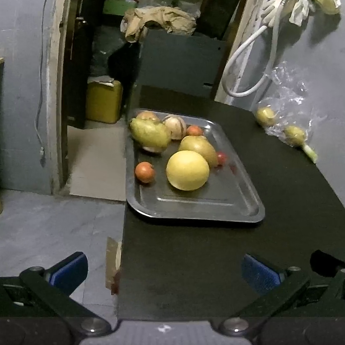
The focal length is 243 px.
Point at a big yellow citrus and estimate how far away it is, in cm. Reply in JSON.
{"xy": [188, 170], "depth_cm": 32.7}
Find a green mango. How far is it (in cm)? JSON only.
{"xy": [149, 134], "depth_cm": 37.7}
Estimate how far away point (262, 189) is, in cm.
41.5
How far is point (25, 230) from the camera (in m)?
1.059
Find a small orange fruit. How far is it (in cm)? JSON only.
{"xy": [144, 172], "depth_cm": 33.5}
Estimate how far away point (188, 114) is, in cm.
57.3
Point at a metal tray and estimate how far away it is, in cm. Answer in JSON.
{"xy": [241, 213], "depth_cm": 35.1}
